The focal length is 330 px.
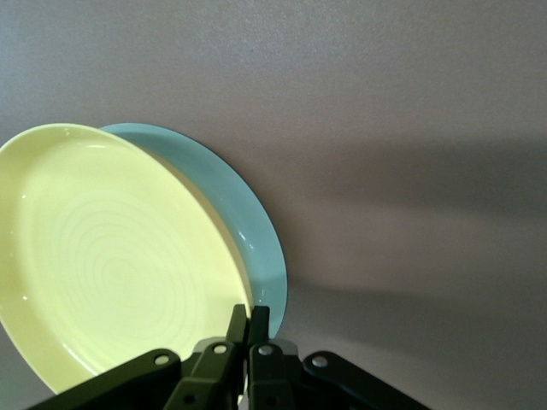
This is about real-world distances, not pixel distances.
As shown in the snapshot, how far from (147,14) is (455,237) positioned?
187 millimetres

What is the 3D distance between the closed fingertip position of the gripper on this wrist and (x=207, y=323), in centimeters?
3.5

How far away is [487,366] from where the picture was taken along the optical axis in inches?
6.73

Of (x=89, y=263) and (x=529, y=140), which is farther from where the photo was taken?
(x=89, y=263)

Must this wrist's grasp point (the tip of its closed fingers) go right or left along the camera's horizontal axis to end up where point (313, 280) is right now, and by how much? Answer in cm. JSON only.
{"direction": "right", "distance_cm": 3.2}

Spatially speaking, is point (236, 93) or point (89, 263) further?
point (89, 263)

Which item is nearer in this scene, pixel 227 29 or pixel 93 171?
pixel 227 29

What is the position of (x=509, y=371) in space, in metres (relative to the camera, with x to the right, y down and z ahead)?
(0.120, 0.085, 0.168)

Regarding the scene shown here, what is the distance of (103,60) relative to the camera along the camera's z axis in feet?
0.591

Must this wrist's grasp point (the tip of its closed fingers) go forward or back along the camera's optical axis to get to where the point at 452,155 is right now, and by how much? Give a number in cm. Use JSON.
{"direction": "back", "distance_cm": 1.9}

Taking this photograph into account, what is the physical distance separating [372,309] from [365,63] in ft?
0.411

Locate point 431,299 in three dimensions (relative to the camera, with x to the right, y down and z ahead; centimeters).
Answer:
(8.0, 4.8, 16.9)

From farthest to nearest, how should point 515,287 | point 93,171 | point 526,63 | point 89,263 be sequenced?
point 89,263 > point 93,171 > point 515,287 > point 526,63

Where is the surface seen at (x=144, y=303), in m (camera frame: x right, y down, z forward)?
(-0.080, 0.059, 0.200)

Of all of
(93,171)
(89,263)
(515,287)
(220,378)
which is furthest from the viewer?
(89,263)

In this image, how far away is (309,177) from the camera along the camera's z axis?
0.167 m

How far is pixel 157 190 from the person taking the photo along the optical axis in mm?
168

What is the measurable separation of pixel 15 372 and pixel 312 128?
363 millimetres

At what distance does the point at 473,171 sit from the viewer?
0.473 feet

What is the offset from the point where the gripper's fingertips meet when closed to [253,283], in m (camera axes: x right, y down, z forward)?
(-0.002, -0.016, 0.024)

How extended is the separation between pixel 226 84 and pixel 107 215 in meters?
0.100

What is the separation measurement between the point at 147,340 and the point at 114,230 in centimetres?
7.3

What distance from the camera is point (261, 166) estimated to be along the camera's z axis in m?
0.173

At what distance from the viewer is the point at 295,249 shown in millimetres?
183

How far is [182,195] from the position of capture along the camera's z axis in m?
0.163

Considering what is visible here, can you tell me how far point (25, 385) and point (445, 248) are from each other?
0.389 meters

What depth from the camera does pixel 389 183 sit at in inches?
6.16
